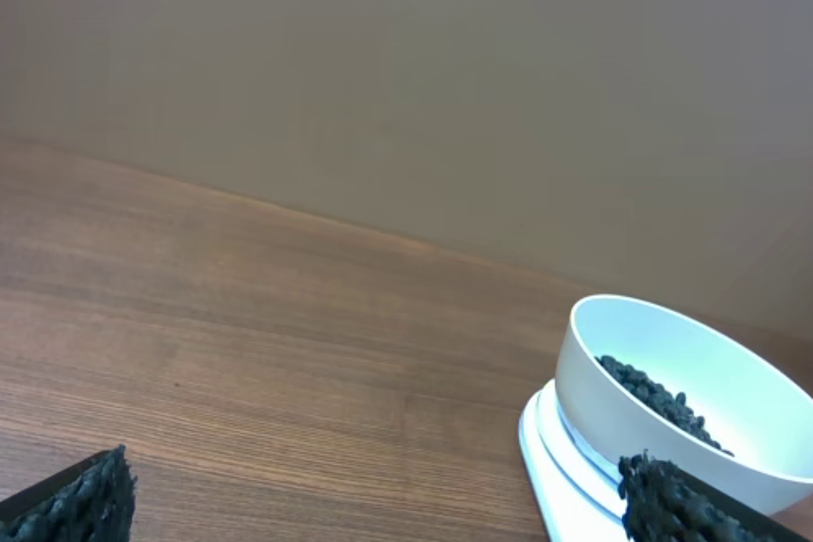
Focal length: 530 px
The left/right displacement of the white bowl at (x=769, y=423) relative to the tool tip is 25.4 cm to the right.
From the fingertips, the distance to the scale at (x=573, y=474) comes to 25.9 cm.
For the fingertips to be even with the white bowl, the arm must advance 20.9 cm.
